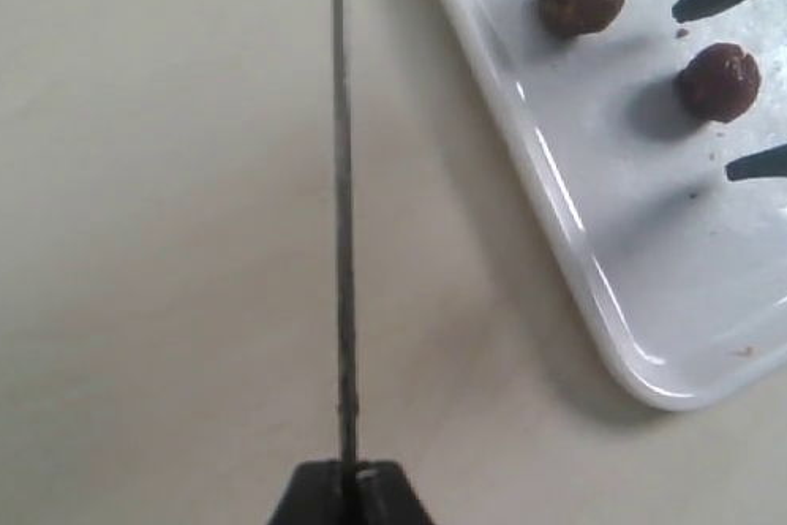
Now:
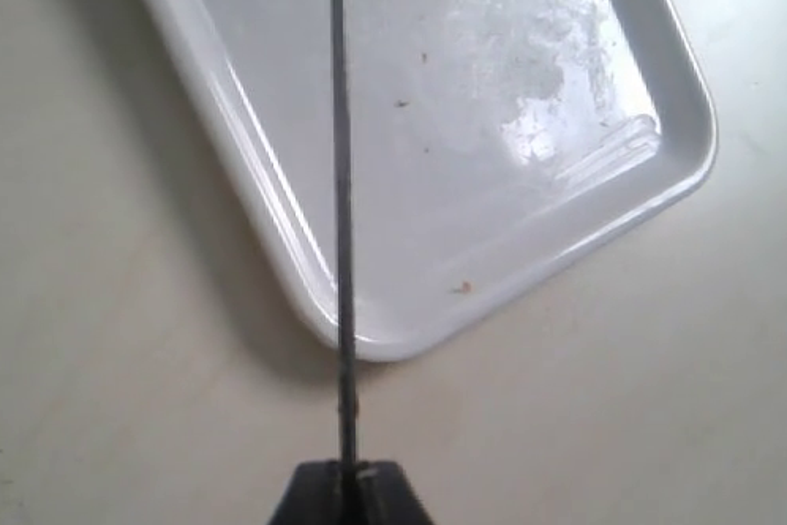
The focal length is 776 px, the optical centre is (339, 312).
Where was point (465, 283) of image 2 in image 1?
[748, 347]
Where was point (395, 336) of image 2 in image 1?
[687, 390]
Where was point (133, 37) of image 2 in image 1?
[489, 158]
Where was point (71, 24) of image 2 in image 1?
[448, 152]
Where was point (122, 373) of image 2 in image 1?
[480, 410]
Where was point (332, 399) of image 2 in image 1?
[633, 438]
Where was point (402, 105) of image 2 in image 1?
[692, 196]
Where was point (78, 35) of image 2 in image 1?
[452, 160]
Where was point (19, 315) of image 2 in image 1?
[414, 365]
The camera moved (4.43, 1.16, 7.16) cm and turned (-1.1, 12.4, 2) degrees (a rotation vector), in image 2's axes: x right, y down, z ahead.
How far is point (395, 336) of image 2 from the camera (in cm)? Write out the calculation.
In image 1: (687, 390)
Lens distortion: small
Without the rotation = (687, 390) rotated by (1.1, -12.4, -2) degrees = (502, 362)
Parallax in x = 502 - 395 = 107 px
Pixels from centre = 502 - 339 = 163 px
Depth = (focal length * move right - pixels from centre * move ahead) / parallax = (776 * 4.43 - 163 * 7.16) / 107 = (3437.68 - 1167.08) / 107 = 2270.6 / 107 = 21.2 cm
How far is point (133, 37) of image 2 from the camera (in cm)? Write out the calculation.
In image 1: (489, 158)
Lens distortion: small
Without the rotation = (489, 158) rotated by (1.1, -12.4, -2) degrees = (314, 143)
Parallax in x = 314 - 133 = 181 px
Pixels from centre = 314 - 339 = -25 px
Depth = (focal length * move right - pixels from centre * move ahead) / parallax = (776 * 4.43 - (-25) * 7.16) / 181 = (3437.68 - (-179)) / 181 = 3616.68 / 181 = 20.0 cm
